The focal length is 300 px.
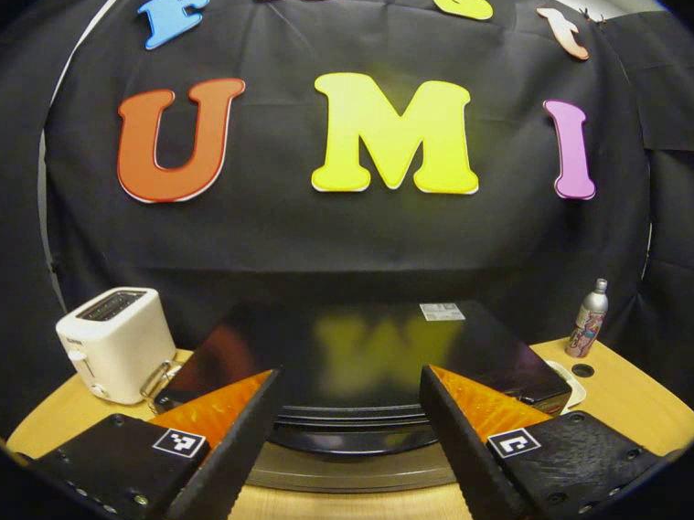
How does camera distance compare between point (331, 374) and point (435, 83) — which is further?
point (435, 83)

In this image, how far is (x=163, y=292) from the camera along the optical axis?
19.66 inches

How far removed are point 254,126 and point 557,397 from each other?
60.7cm

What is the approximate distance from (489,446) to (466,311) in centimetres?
25.1

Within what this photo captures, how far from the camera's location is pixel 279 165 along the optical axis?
491 mm

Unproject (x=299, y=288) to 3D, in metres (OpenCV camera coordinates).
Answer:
(-0.086, 0.058, 0.521)

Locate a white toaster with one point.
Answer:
(116, 355)

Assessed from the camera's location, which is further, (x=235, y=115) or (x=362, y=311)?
(x=235, y=115)

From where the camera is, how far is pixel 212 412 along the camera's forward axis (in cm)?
9.4

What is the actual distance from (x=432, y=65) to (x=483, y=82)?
124 mm

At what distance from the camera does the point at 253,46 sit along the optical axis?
1.432ft

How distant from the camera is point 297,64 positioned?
0.458 meters

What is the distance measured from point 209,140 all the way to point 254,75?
0.588 feet

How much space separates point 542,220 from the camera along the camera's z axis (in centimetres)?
53.0

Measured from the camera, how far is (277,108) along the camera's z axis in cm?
47.2

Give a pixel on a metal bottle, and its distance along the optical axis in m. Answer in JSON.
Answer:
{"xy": [590, 318], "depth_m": 0.378}

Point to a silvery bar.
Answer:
[358, 472]

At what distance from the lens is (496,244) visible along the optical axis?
53.2 cm

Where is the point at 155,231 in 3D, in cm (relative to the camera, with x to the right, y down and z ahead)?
(-37.4, -6.0, 48.1)

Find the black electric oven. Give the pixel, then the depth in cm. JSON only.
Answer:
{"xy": [358, 345], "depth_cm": 24.2}

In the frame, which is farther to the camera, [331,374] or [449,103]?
[449,103]
